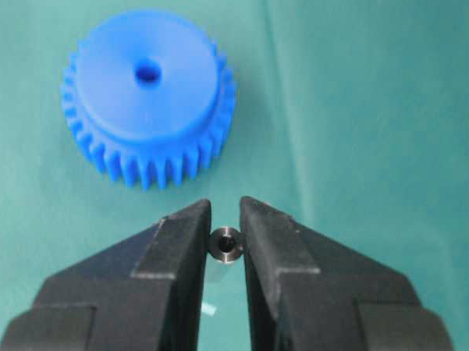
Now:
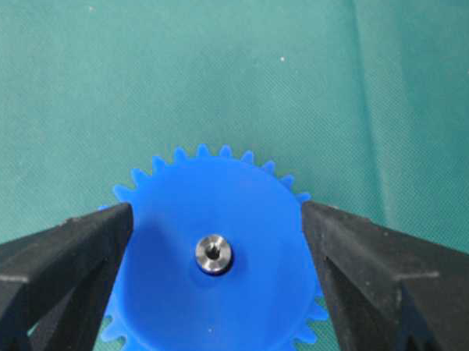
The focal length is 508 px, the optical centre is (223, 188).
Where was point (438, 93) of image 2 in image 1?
out of view
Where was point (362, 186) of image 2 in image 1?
[260, 41]
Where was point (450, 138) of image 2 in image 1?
[325, 6]
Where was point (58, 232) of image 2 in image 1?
on the gripper
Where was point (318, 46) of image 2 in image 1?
out of view
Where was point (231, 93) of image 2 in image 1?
out of view
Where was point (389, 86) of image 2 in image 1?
out of view
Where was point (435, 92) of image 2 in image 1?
out of view
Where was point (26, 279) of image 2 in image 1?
on the gripper
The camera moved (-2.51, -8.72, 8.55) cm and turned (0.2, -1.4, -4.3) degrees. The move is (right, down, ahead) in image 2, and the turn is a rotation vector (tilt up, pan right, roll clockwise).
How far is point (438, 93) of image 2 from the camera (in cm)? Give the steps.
In image 1: out of view, so can't triangulate
Depth by eye ≈ 24.7 cm
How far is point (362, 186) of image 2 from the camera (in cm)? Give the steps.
In image 1: (260, 41)
Lens distortion: small
With the camera's turn undone = (260, 41) rotated by (-0.2, 1.4, 4.3) degrees = (283, 46)
Parallax in y = 46 − 186 = -140 px
Pixels from centre = 46 − 188 = -142 px
Depth = (focal length × move down − pixels from centre × move ahead) ÷ parallax = (508 × (-8.72) − (-142) × 8.55) ÷ (-140) = (-4429.76 − (-1214.1)) ÷ (-140) = -3215.66 ÷ (-140) = 23.0 cm
